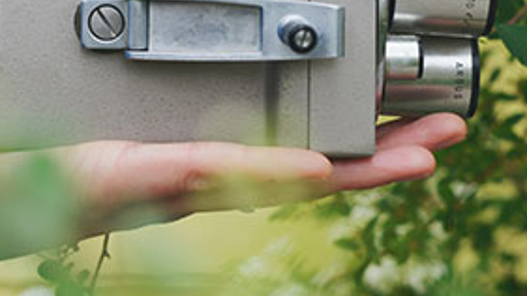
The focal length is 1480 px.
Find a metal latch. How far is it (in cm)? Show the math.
Location: (209, 27)
Endpoints: (79, 21), (342, 32)
Size in pixels = √((342 - 79)² + (32 - 21)²) = 263 px
Physical size ≈ 7.6 cm
Distance = focal length × physical size / size in pixels = 1480 × 7.6 / 263 = 42.8 cm
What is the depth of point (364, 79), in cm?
43.7
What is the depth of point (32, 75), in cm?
43.1
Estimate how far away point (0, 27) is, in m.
0.429
